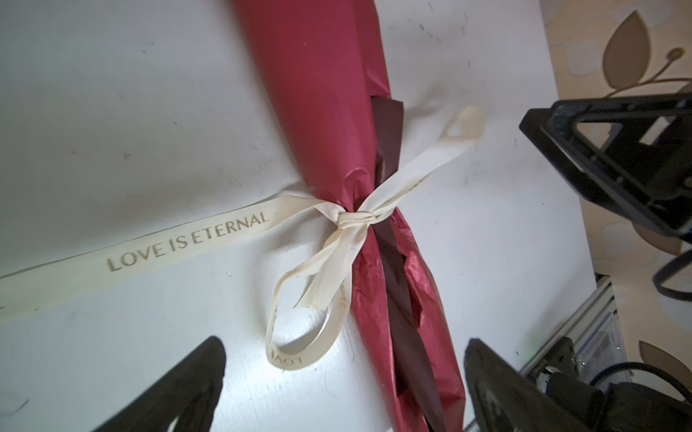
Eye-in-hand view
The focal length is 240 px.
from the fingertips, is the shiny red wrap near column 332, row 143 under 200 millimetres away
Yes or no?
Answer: Yes.
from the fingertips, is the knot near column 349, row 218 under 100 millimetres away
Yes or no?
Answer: No.
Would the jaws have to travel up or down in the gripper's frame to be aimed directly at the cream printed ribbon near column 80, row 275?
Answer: Down.
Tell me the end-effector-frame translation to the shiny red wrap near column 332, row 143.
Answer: 7 millimetres to the left, 49 millimetres up and 139 millimetres forward.
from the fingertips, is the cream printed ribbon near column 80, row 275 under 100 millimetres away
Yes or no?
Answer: No.
